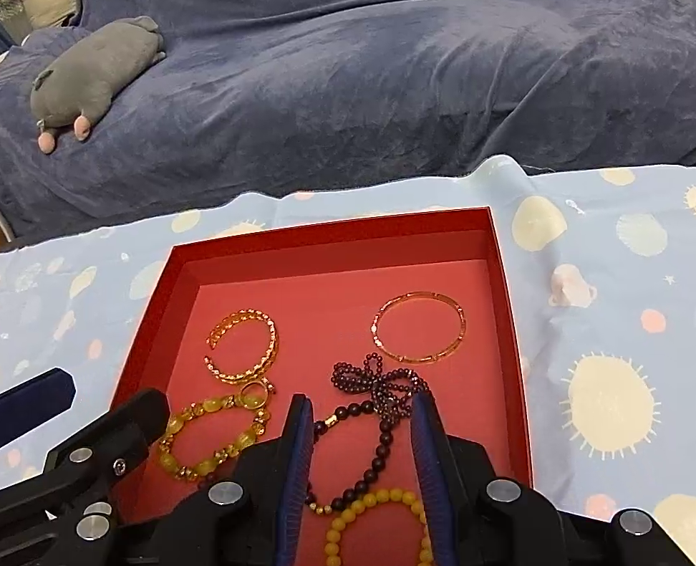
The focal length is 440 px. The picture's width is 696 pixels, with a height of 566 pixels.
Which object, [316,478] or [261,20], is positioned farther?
[261,20]

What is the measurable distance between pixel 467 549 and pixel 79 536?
70 millimetres

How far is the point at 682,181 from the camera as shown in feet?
1.05

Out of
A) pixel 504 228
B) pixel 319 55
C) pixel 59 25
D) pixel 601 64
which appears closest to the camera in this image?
pixel 504 228

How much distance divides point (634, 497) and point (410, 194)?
0.961 feet

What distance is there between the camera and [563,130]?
2.338 feet

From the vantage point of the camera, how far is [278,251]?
32.8 cm

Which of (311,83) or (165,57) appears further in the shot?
(165,57)

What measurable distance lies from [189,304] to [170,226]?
13.5cm

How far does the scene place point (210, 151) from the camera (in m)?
0.84

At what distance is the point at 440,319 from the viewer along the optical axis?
0.29 m

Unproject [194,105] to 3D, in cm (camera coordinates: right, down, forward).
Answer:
(-31.5, -36.4, 82.2)

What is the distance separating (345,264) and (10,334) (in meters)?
0.40

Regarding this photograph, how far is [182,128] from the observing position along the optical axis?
0.83 metres

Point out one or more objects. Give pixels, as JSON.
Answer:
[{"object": "yellow bead bracelet", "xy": [379, 545]}, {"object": "yellow stone bracelet", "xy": [214, 438]}]

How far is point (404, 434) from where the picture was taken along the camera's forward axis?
9.63 inches

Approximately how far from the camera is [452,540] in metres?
0.07

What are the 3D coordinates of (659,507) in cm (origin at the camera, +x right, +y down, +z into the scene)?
(17.0, 12.1, 17.4)
